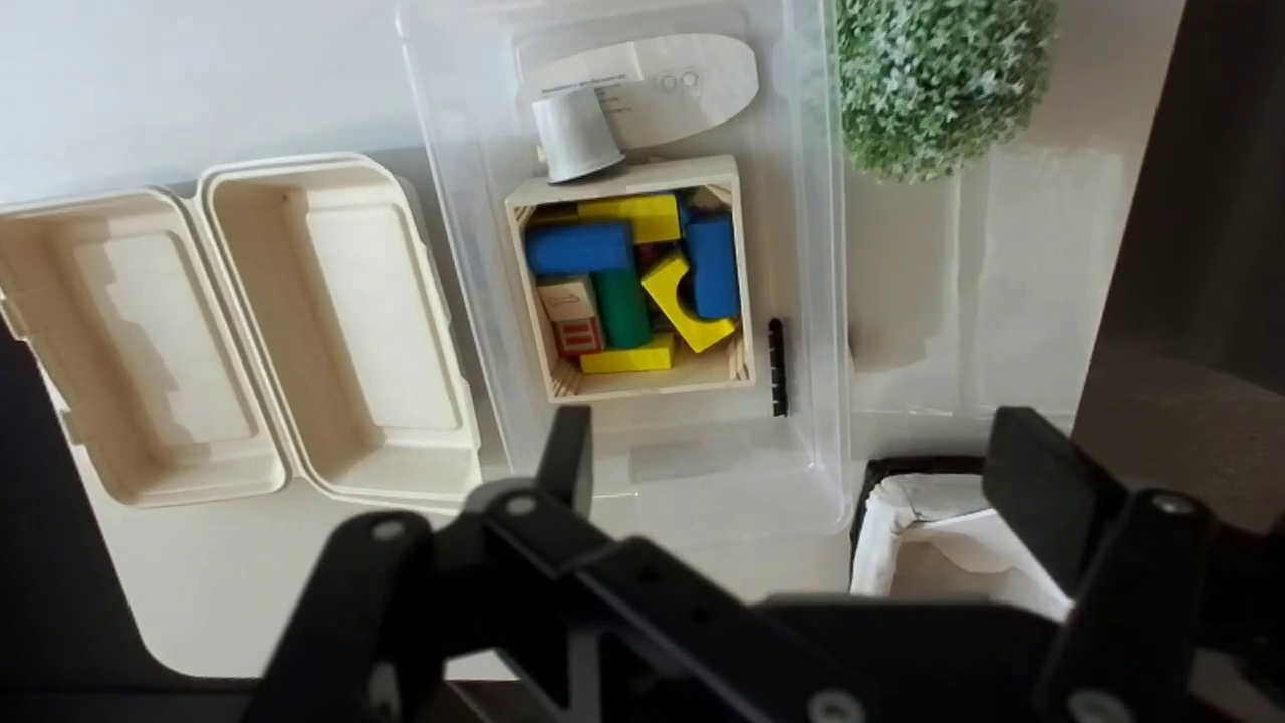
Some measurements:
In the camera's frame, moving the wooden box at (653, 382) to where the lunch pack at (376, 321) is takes 190 millimeters to the left, 41 millimeters up and 32 millimeters forward.
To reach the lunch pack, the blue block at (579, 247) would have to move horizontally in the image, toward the left.
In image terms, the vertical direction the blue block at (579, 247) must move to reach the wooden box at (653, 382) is down.
